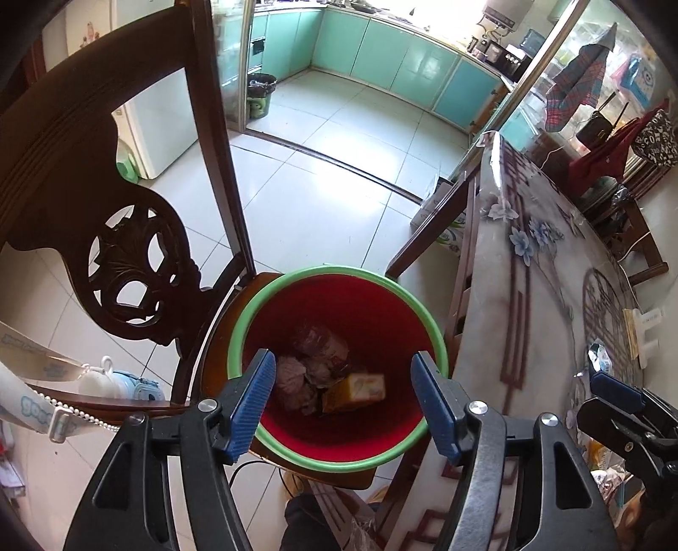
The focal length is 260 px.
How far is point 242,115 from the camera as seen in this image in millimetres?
1256

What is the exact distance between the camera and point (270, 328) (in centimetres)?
33.1

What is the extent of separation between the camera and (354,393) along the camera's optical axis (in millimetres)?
353

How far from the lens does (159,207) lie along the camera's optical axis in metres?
0.236

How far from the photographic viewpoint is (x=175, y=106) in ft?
2.919

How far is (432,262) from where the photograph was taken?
1228 mm

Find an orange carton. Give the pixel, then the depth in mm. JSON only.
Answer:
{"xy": [356, 392], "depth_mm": 355}

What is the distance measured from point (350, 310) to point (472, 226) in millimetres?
242

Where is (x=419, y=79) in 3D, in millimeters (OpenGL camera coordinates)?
(727, 1886, -1753)

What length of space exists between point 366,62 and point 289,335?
259.2 cm

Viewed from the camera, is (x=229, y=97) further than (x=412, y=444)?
Yes

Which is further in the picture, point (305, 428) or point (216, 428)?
point (305, 428)

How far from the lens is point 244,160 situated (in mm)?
1243

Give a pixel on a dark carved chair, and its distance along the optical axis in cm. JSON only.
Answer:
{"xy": [127, 254], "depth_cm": 20.7}

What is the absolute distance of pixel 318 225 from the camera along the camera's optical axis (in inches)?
46.08

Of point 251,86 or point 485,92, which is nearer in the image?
point 251,86

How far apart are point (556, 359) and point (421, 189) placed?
54.92 inches

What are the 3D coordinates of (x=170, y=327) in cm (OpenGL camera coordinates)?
(-24.4, -6.0, -31.7)

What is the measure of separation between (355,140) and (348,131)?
0.113 meters
